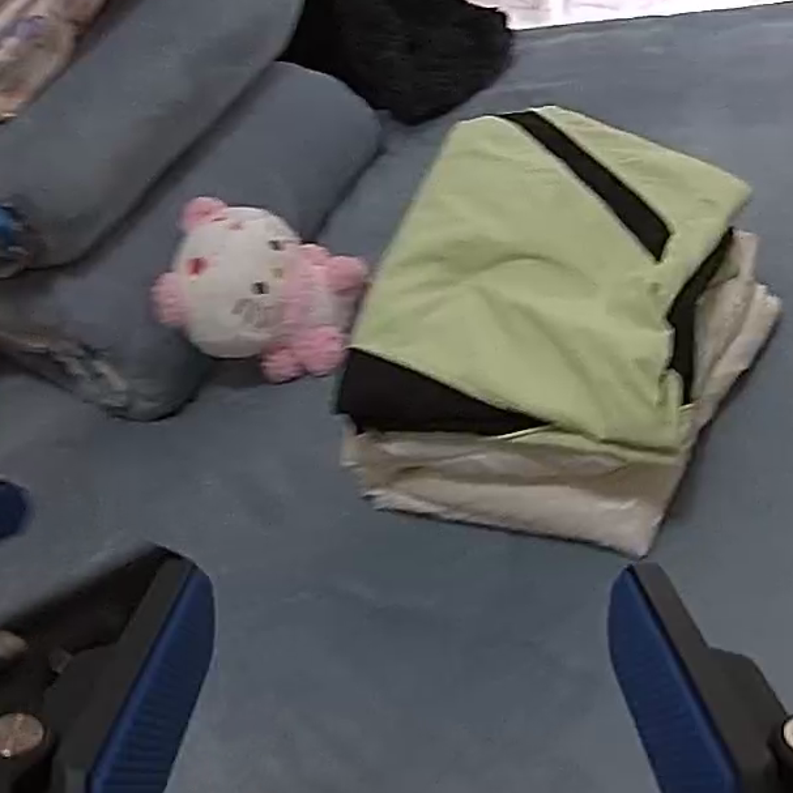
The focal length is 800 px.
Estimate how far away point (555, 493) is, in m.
0.59
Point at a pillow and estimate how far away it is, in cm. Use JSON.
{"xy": [200, 20], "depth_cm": 90.6}
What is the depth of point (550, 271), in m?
0.59
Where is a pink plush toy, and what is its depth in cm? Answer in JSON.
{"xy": [244, 290], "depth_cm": 82.6}
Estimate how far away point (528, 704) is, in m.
0.51
